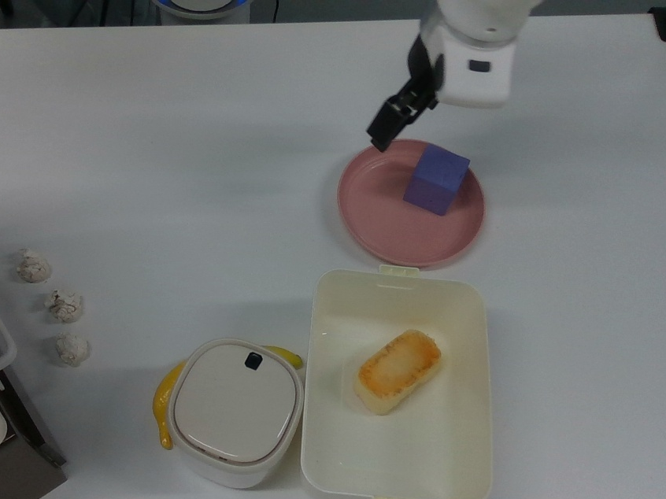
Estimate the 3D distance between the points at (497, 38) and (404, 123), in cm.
16.0
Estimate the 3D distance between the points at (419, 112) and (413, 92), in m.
0.032
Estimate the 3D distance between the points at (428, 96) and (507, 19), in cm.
15.2
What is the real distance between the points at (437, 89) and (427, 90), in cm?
7.4
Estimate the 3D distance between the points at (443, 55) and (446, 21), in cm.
2.9
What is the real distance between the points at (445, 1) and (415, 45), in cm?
8.5
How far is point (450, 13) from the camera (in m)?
0.631
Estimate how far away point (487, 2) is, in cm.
59.6
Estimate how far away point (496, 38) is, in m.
0.637
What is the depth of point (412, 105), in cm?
75.5
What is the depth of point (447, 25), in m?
0.641
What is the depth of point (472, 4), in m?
0.609
